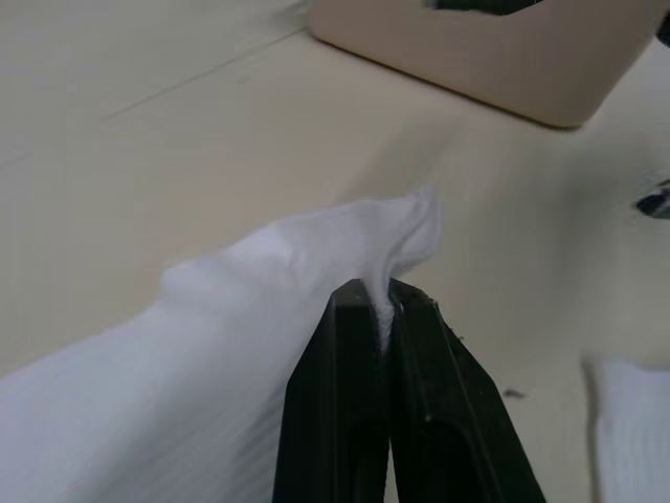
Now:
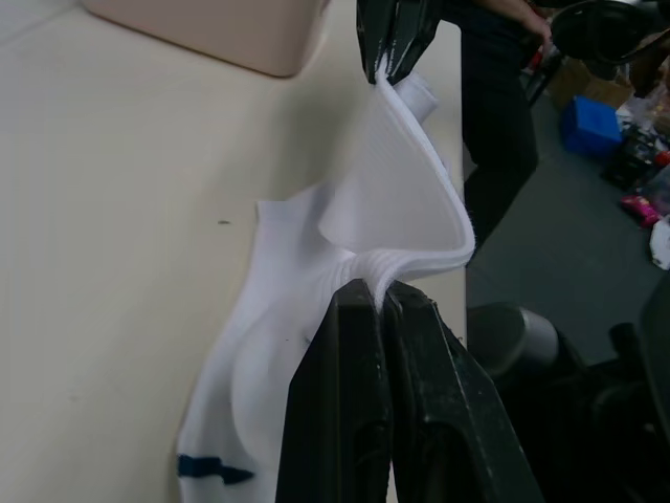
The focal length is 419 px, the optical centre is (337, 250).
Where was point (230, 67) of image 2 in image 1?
[491, 105]
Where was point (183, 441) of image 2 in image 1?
out of view
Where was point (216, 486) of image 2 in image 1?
out of view
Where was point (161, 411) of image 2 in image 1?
out of view
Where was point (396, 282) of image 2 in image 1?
on the gripper
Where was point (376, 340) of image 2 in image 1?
on the gripper
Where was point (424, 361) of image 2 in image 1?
on the gripper
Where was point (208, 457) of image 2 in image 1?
out of view
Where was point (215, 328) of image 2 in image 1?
out of view
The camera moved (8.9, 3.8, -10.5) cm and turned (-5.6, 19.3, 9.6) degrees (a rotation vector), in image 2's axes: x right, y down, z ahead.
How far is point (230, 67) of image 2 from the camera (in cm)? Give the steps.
Match in image 1: (491, 105)
Lens distortion: small
With the camera's turn undone = (491, 105) rotated by (5.6, -19.3, -9.6) degrees = (318, 55)
Shift in x = 318 − 230 = 88 px
Pixels from centre = 318 − 337 = -19 px
Depth = (focal length × move right − pixels from centre × move ahead) ÷ shift = (419 × 8.9 − (-19) × (-10.5)) ÷ 88 = (3729.1 − 199.5) ÷ 88 = 3529.6 ÷ 88 = 40.1 cm
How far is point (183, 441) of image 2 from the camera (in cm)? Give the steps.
Match in image 1: out of view, so can't triangulate
Estimated depth ≈ 17.6 cm
